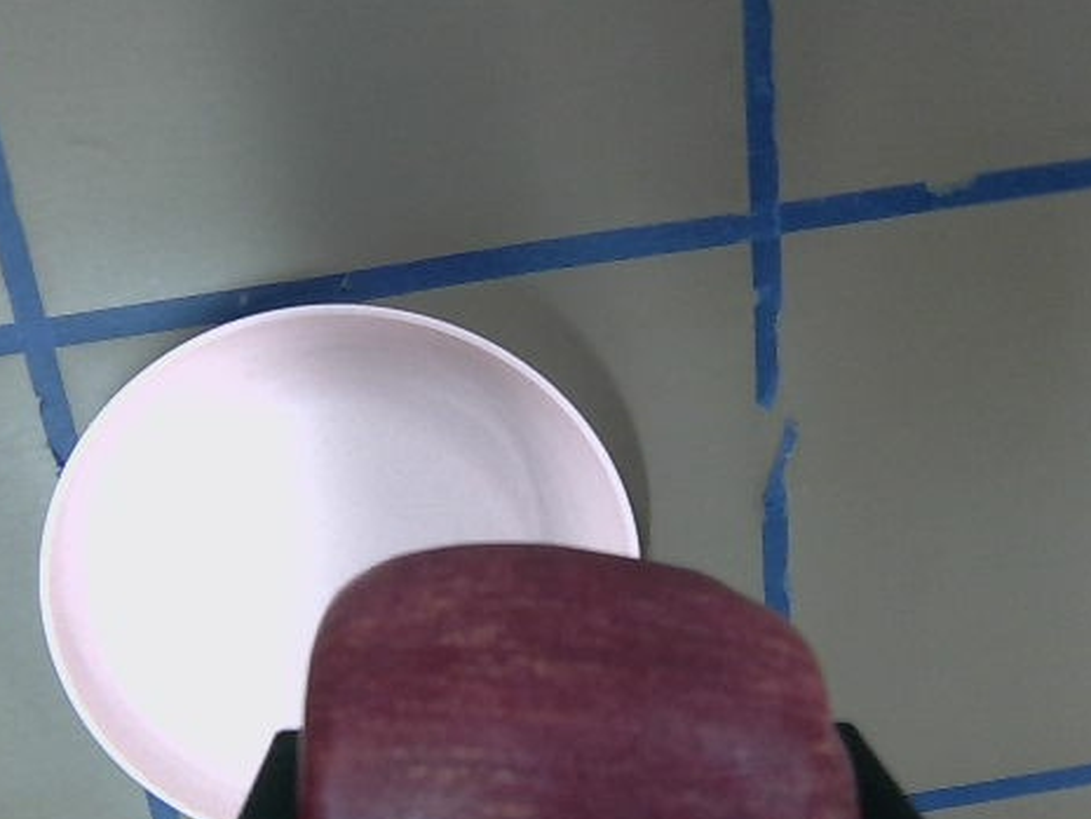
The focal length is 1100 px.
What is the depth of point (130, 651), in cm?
38.1
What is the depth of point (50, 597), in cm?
35.8
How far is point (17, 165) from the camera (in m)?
0.336
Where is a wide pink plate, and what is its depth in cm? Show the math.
Pixel: (301, 447)
Opposite edges: (64, 679), (529, 369)
Apparent size = sqrt((529 - 64)^2 + (679 - 369)^2) = 559 px
Real size ≈ 18.6 cm
Depth = focal length * real size / apparent size = 1100 * 18.6 / 559 = 36.6 cm
